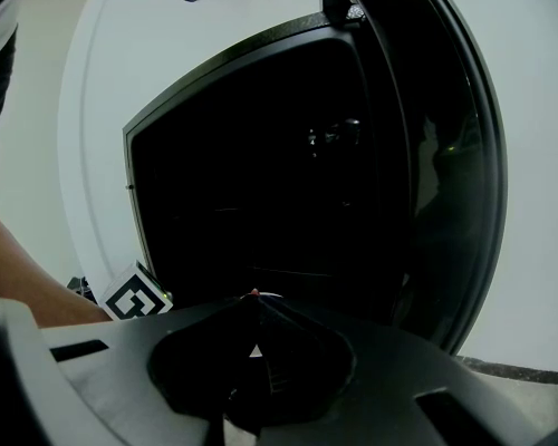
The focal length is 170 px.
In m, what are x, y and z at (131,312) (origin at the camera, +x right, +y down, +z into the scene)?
(-0.176, 0.114, 0.147)

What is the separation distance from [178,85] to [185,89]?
1.9 cm

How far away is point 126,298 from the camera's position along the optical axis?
148 mm

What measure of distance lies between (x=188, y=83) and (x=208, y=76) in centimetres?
3.1

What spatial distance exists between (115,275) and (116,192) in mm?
322

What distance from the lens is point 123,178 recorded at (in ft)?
1.468

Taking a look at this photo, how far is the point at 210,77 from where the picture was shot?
0.419 ft

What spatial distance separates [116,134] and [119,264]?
496 mm

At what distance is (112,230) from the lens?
440 mm

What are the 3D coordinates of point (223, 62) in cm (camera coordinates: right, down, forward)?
(-4.9, -15.6, 11.9)

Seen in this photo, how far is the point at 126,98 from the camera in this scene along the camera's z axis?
1.281 ft

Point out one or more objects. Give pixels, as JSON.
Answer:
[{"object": "fridge door", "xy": [440, 155]}]

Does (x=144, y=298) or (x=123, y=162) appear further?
(x=123, y=162)

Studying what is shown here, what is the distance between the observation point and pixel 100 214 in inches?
16.02

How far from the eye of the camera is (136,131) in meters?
0.184

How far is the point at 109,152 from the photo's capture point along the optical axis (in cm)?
39.7
